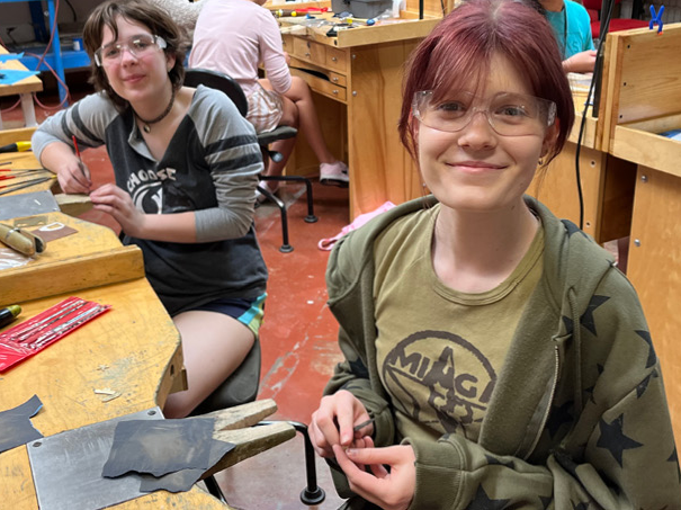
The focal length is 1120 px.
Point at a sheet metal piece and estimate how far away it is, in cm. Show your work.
Location: (160, 446)
Edges: (108, 457), (213, 439)
Span in the image = sqrt((213 - 108)^2 + (457 - 439)^2) = 107 px
Actual span: about 13.9 cm
Depth = focal length * actual span / span in the image = 1120 * 13.9 / 107 = 145.5 cm
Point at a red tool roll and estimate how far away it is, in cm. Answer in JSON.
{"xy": [33, 334], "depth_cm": 170.0}
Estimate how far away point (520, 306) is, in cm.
145.5
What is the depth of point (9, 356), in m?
1.649
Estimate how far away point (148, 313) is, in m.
1.751
